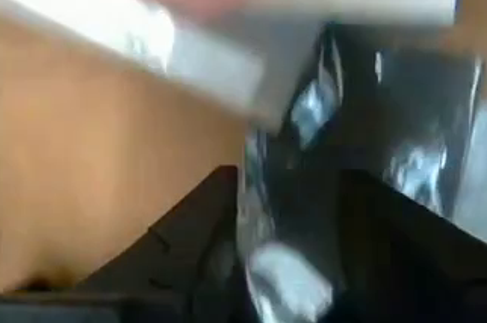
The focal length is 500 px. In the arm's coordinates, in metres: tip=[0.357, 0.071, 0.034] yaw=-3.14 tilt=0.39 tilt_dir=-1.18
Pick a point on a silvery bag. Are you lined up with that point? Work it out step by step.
Silvery bag: pixel (366, 118)
Spot straight below the gripper: (297, 164)
Offset right in the picture: about 0.020 m
Offset up in the picture: about 0.015 m
Picture right, in the arm's axes = (cos(yaw), sin(yaw)) = (cos(-3.14), sin(-3.14)) = (-1.000, -0.002)
Picture up, in the arm's axes = (-sin(yaw), cos(yaw)) = (0.002, -1.000)
Move = offset right * picture right + offset up * picture up = 0.020 * (-1.000, -0.002) + 0.015 * (0.002, -1.000) = (-0.020, -0.015) m
Target = tip + move = (0.357, 0.071) + (-0.020, -0.015) = (0.337, 0.056) m
Distance to move = sqrt((-0.020)^2 + (-0.015)^2) = 0.025 m
Lined up (within 0.02 m)? 0.025 >= 0.02, so no
